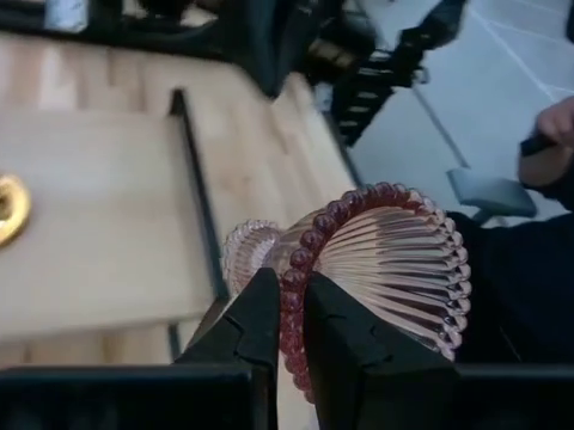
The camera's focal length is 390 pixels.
Is the gap between the camera and the spot at pixel (x=490, y=55) smaller than 200 cm?
Answer: no
Is the gap between the camera and the spot at pixel (x=130, y=87) smaller than 80 cm?
Answer: yes
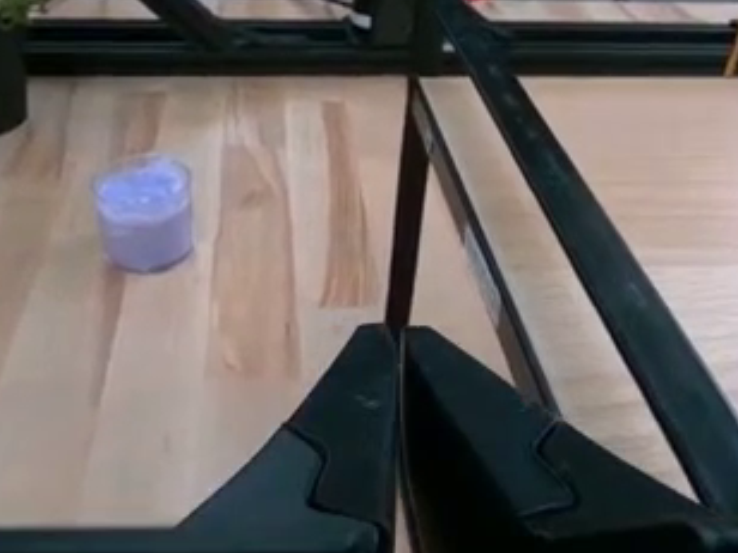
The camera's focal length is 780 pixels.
Is the gap between the camera and the spot at pixel (x=504, y=235) smaller than 40 cm?
Answer: yes
Is the gap between the camera and the spot at pixel (x=341, y=439) smaller than 14 cm?
Answer: yes
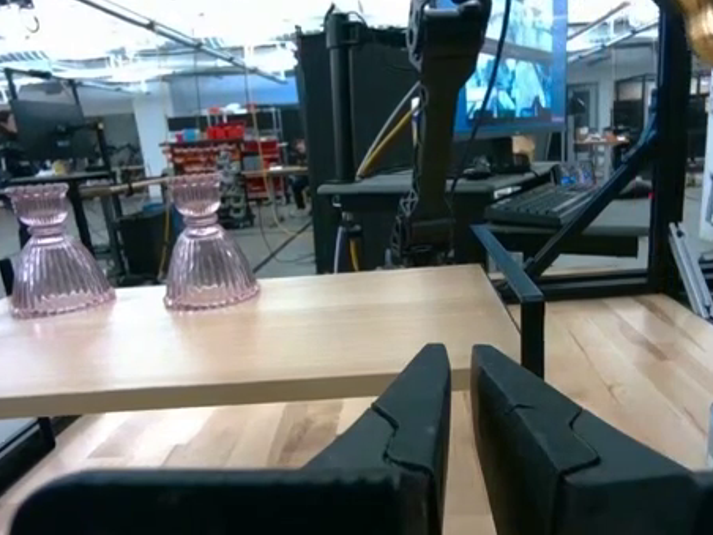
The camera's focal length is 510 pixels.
Is the gap between the camera and the spot at pixel (x=268, y=175) smaller than 200 cm?
Answer: no
Is the gap between the camera and the spot at pixel (x=92, y=149) smaller than 200 cm?
Answer: no
